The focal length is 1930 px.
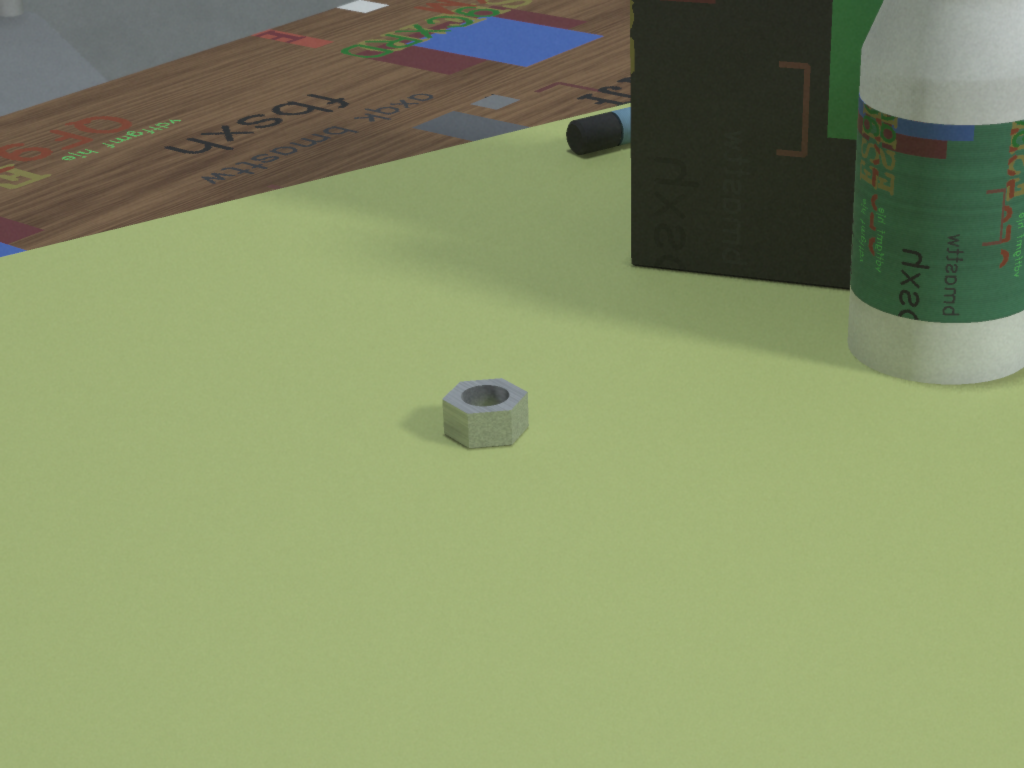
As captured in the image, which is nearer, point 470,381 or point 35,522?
point 35,522

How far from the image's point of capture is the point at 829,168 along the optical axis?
0.471 meters

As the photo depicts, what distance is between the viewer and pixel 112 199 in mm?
564

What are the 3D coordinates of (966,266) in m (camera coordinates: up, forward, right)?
(0.026, 0.420, 0.099)

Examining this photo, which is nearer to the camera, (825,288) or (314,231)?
(825,288)

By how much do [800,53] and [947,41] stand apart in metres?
0.063

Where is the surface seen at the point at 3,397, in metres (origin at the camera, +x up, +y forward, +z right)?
(-0.003, 0.442, -0.116)

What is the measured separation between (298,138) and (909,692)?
0.339m

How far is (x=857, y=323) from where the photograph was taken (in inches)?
17.46

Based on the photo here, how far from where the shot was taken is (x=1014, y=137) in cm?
41.0

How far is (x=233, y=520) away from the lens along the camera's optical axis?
0.387 m

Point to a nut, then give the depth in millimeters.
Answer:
(485, 413), 408 millimeters

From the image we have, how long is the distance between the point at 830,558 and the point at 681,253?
0.145m

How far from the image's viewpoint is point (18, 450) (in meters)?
0.418

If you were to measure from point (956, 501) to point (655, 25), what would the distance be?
0.494 feet

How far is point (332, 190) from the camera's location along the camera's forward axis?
1.843ft

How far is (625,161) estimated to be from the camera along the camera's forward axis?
0.577 meters

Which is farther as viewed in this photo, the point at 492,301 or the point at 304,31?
the point at 304,31
